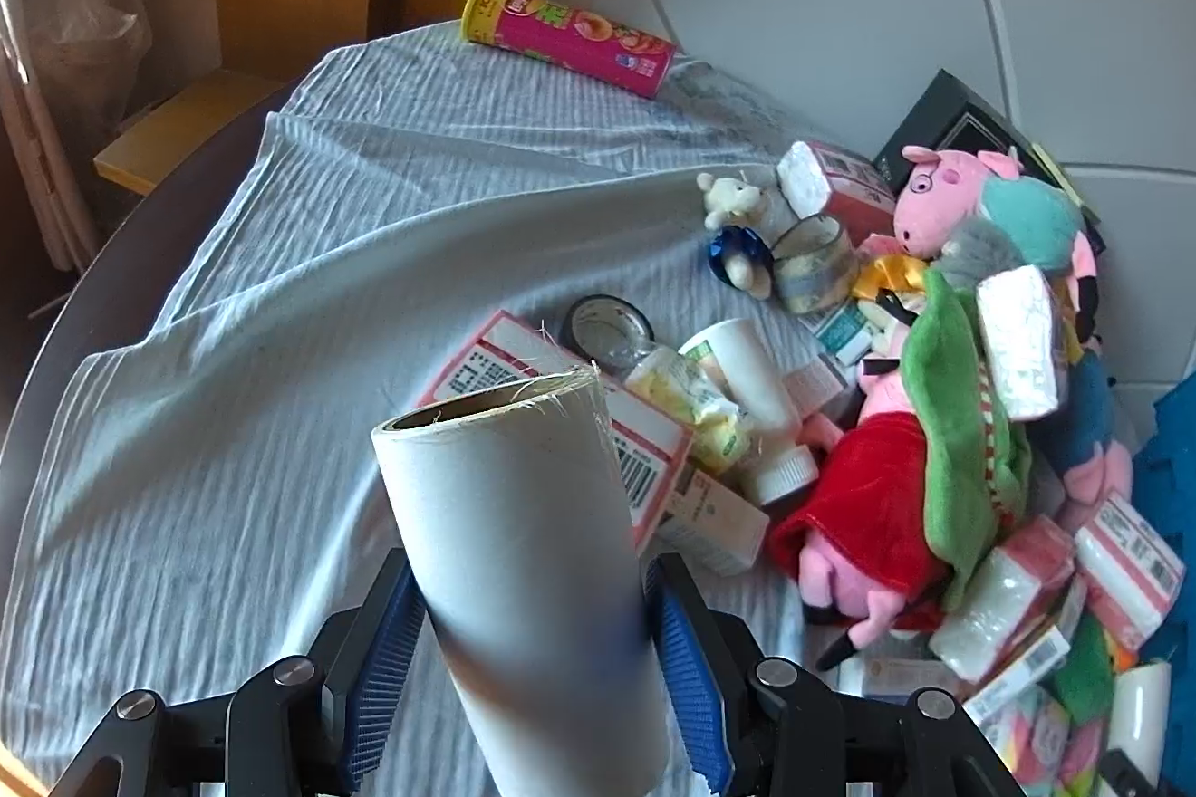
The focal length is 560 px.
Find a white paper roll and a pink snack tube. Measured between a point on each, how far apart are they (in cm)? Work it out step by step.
White paper roll: pixel (505, 493), depth ≈ 9.2 cm
Pink snack tube: pixel (575, 39), depth ≈ 44.9 cm
Gap in the image plane ≈ 38.2 cm
Depth gap = 44.9 - 9.2 = 35.7 cm
Distance = √(gap in the image plane² + depth gap²) = √(38.2² + 35.7²) = 52.3 cm
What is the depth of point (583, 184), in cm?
36.9
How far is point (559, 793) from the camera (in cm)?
10.1
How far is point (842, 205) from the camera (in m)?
0.421
